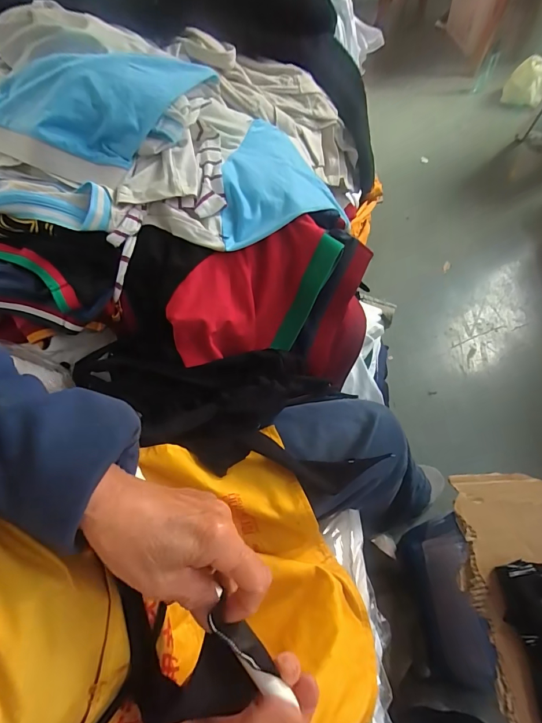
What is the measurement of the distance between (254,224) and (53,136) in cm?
22.8

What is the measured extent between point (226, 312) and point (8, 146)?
1.019 ft

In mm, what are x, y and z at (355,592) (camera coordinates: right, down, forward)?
(82, 225, 356)

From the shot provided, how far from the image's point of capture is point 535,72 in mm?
1583

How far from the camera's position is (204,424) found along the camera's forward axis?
367mm

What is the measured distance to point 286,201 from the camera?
422 mm

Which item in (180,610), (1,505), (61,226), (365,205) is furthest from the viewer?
(365,205)

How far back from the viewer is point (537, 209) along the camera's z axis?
1346 mm

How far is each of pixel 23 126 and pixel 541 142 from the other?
181.5 cm

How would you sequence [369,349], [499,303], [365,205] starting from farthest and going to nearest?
[365,205]
[499,303]
[369,349]

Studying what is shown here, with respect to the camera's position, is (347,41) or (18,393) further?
(347,41)

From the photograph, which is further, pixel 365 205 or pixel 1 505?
pixel 365 205

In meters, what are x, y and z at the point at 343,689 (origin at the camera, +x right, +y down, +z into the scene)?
(0.057, 0.258, 0.286)

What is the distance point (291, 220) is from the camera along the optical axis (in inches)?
16.25

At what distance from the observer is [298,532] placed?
360mm

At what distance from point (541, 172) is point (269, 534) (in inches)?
69.49

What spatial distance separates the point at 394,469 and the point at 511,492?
198 millimetres

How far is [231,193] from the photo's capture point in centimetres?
41.4

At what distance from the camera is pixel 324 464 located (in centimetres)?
37.8

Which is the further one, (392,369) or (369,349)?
(392,369)

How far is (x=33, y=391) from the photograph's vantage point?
246mm

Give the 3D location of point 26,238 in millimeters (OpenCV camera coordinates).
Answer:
(-266, -133, 402)

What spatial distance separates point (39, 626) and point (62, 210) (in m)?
0.369
